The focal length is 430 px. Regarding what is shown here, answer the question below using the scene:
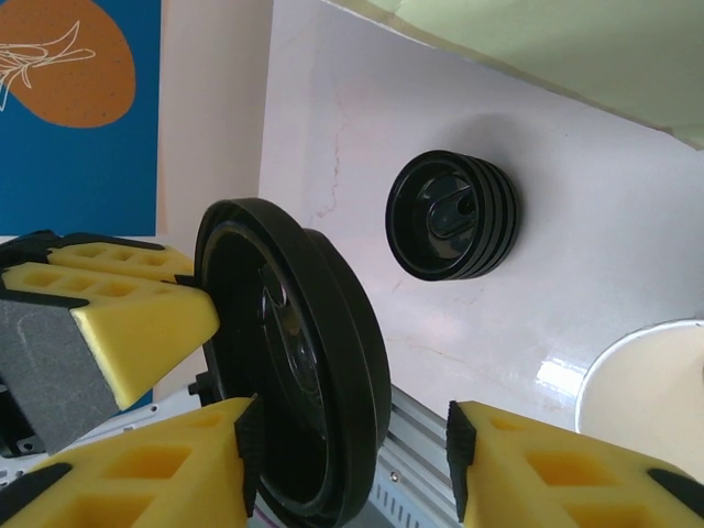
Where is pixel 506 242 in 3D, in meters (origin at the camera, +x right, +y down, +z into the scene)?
(0.105, -0.014, 0.289)

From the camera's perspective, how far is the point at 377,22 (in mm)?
99

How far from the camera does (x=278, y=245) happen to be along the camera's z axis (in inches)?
3.58

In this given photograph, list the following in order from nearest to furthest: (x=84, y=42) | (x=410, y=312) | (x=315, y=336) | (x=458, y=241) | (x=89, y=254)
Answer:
(x=315, y=336) → (x=89, y=254) → (x=458, y=241) → (x=410, y=312) → (x=84, y=42)

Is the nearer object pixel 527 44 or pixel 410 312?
pixel 527 44

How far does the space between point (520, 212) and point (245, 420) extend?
272mm

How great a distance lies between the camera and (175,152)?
64.1cm

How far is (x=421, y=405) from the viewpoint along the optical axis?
0.390 m

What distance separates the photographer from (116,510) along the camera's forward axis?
6.0cm

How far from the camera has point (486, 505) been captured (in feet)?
0.225

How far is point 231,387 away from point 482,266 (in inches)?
7.84

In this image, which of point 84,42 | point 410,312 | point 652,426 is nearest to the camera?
point 652,426

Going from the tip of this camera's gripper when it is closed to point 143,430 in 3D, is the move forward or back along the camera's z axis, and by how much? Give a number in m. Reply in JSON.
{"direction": "back", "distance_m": 0.020}

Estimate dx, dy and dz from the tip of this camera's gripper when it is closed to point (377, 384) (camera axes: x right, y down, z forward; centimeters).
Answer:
(0.5, -0.7, 0.3)

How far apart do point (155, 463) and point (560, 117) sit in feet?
0.972

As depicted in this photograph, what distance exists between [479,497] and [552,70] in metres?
0.112

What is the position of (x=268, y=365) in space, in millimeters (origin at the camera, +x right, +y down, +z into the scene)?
(-27, 35, 147)

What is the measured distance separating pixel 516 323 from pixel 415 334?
104mm

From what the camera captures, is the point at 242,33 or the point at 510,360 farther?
the point at 242,33

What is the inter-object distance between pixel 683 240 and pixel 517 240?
0.099 metres

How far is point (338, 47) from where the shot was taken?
0.474m

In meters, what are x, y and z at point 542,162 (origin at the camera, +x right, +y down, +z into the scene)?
(0.130, -0.068, 0.289)

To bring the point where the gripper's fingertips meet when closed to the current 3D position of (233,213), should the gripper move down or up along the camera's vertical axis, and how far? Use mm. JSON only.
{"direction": "up", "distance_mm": 46}

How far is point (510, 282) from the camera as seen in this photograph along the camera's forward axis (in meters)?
0.312

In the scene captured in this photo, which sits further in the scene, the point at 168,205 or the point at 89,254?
the point at 168,205

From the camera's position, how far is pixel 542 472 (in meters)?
0.072

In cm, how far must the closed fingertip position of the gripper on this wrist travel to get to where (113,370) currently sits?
7.7
